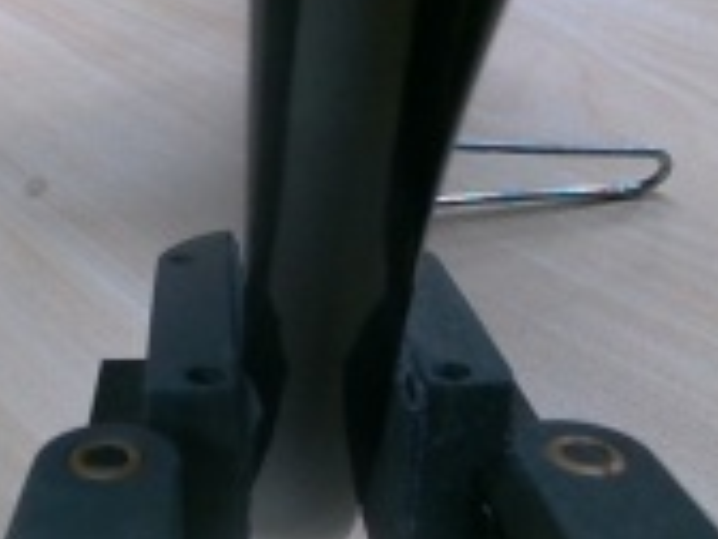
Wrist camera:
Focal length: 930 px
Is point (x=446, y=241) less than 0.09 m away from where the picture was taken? No
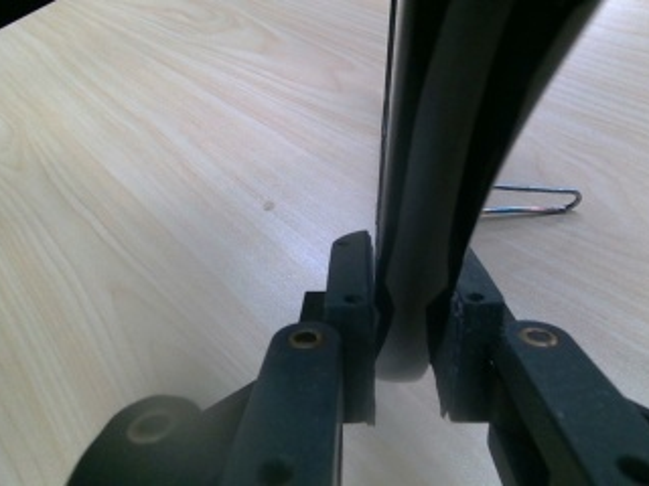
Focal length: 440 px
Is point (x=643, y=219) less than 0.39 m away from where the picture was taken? Yes
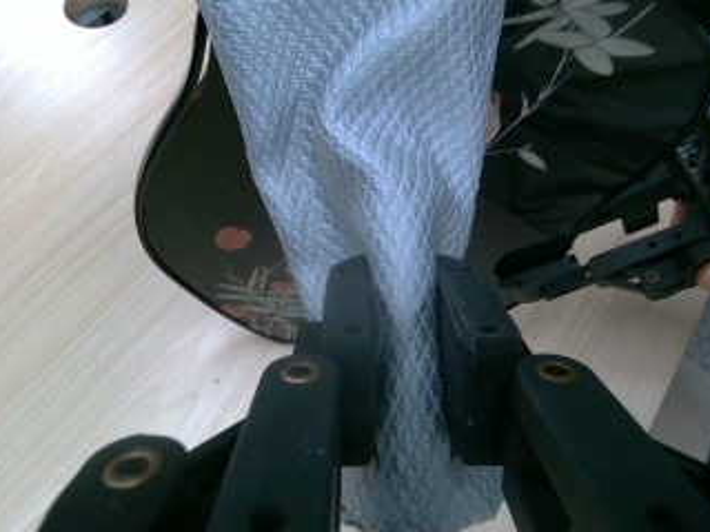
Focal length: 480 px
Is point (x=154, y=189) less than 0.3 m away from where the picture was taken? Yes
